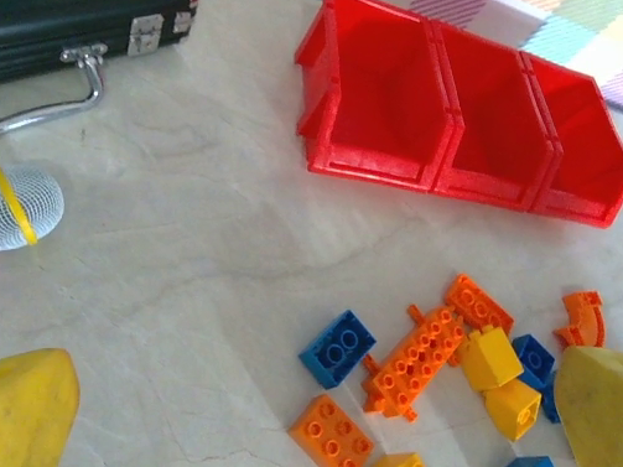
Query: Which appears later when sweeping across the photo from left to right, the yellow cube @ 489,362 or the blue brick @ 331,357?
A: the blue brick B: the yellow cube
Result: B: the yellow cube
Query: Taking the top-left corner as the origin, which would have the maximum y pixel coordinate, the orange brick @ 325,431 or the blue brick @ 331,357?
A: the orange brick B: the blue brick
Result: A: the orange brick
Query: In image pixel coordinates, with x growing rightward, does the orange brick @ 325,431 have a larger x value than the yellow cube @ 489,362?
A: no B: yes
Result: A: no
